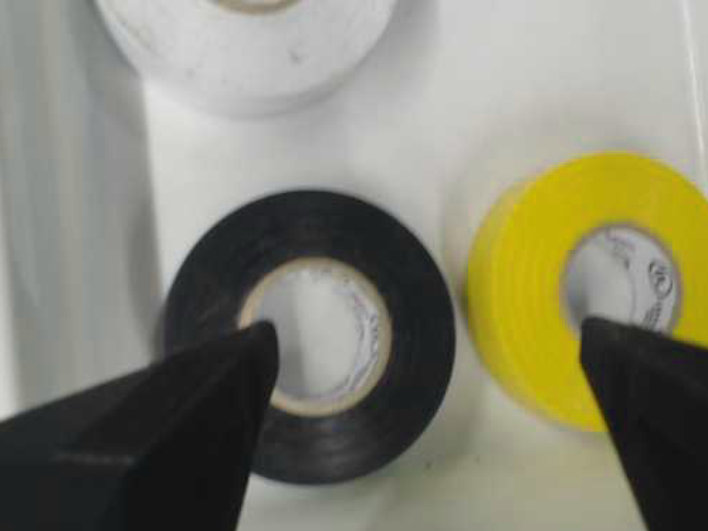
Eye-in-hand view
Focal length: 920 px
How far away from the viewer does pixel [283, 47] sit (millimetres)? Tell me briefly. -> 225 millimetres, roughly.
Checking: how far is pixel [607, 192] from my camera right now (millimetres)? Tell me briefly. -> About 245 millimetres from the camera.
Pixel [158, 43] is how far from the camera (millimetres)? Answer in a sentence. -> It's about 218 millimetres away.
So how far away from us is pixel [144, 176] in this picture (millimetres)? Tell me briefly. -> 232 millimetres or so.
what's the real distance pixel [566, 401] to pixel [158, 43]
(in millimetres) Tell me briefly. -> Close to 134 millimetres.
